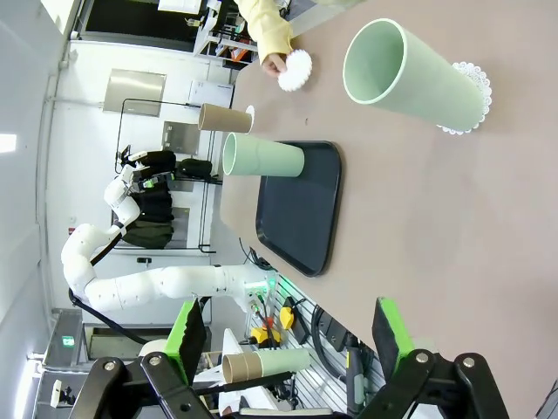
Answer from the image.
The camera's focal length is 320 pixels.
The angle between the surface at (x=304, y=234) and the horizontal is 0°.
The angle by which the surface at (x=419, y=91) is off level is 86°.
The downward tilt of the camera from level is 27°.
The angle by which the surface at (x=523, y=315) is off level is 0°.
